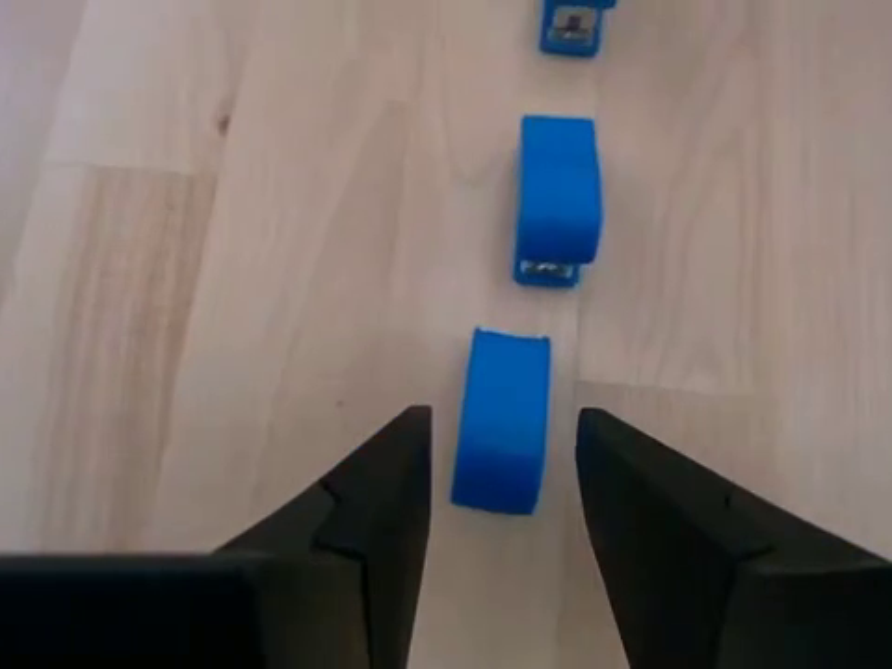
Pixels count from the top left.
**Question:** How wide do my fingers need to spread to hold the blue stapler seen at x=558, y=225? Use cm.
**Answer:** About 1.7 centimeters

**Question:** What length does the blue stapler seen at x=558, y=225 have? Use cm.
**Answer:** About 3.9 centimeters

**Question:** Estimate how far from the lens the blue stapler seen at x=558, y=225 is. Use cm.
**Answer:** About 12.7 centimeters

